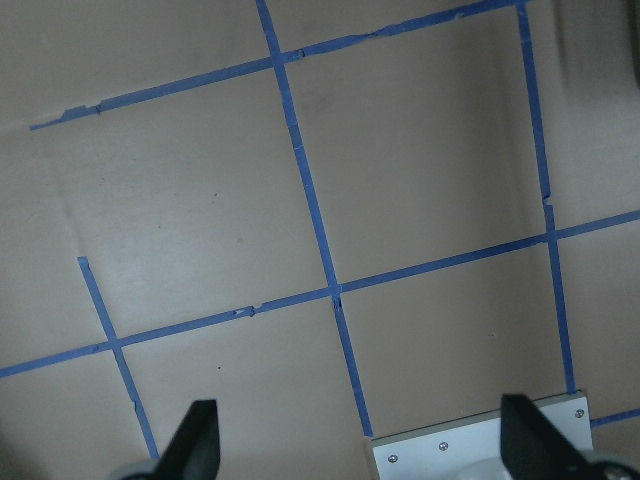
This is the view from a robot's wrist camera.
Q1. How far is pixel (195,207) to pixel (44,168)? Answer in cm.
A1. 15.3

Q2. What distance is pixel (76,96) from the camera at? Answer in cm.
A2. 44.9

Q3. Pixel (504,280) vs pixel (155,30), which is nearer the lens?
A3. pixel (155,30)

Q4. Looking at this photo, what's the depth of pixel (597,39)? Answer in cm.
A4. 45.2

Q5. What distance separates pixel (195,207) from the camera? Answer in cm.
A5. 47.7

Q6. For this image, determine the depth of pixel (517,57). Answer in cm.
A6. 45.4

